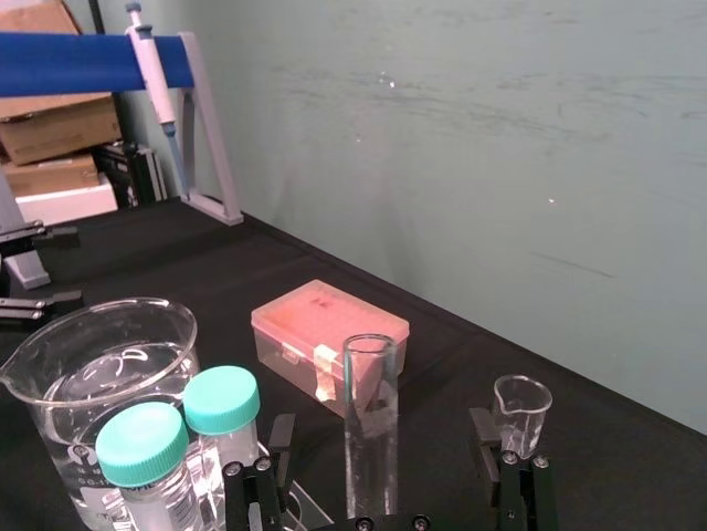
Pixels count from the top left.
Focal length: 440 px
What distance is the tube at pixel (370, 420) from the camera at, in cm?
14.5
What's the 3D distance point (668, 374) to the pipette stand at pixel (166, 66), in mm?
829
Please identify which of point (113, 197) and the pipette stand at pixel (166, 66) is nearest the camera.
pipette stand at pixel (166, 66)
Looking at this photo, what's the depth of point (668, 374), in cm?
60.7
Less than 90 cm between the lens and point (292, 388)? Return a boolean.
true
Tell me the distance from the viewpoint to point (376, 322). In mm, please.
376
